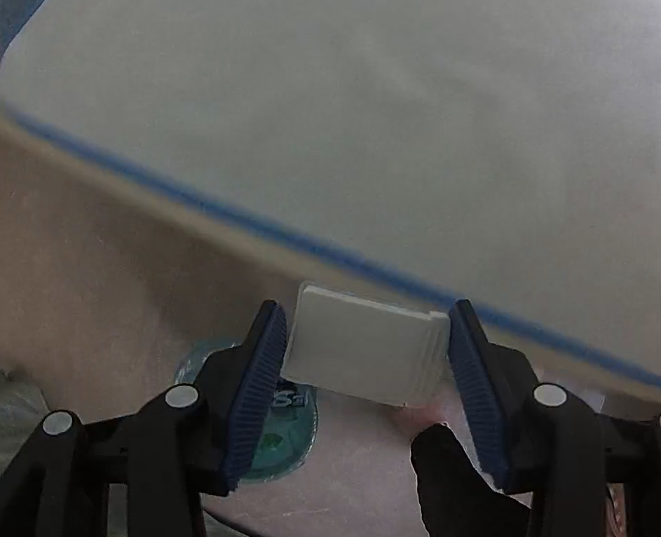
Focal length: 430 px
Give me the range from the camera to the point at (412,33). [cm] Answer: roughly 16.7 cm
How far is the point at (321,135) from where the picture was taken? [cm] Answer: roughly 16.3 cm
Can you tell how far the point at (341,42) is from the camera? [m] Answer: roughly 0.167 m
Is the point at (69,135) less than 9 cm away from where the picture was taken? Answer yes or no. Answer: no
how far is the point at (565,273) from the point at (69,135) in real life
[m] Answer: roughly 0.227 m
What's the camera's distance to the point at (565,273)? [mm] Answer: roughly 153 mm
